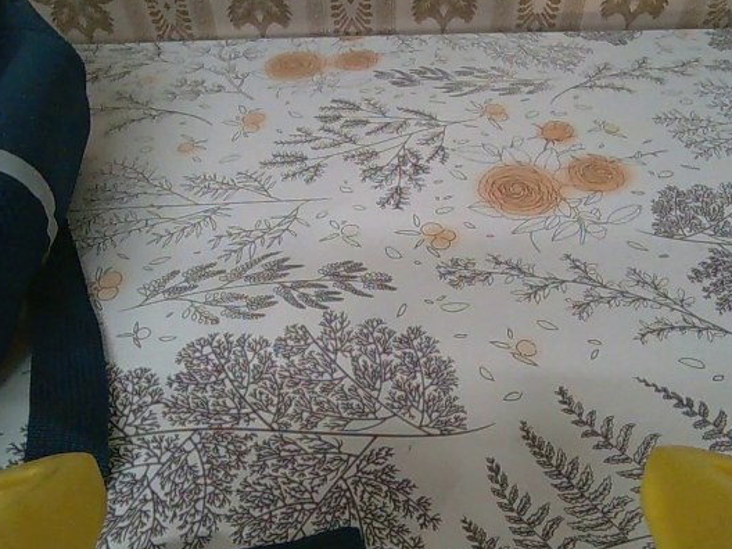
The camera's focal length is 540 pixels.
Quick check: how far is the spot at pixel column 144, row 233 from the spot at pixel column 280, row 43? (in centimeters)
Answer: 19.5
Quick check: how far is the spot at pixel column 167, row 76 from the spot at pixel column 488, row 473? (in centimeters)
Answer: 31.6
Quick check: how far is the spot at pixel column 656, row 369 from the spot at pixel column 602, row 272? (in centimeters)
Answer: 4.8
quick q: the spot at pixel column 167, row 76 farther from cam than the spot at pixel column 488, row 473?
Answer: Yep.
What distance separates the spot at pixel column 144, row 233 from the camera? (in centimeters)
Answer: 25.3
I'd like to know which is nearer the camera: the spot at pixel column 637, row 545 or the spot at pixel column 280, row 43.
Answer: spot at pixel column 637, row 545
Estimate the camera's range to the spot at pixel column 656, row 369. (in centimeters)
Answer: 19.4
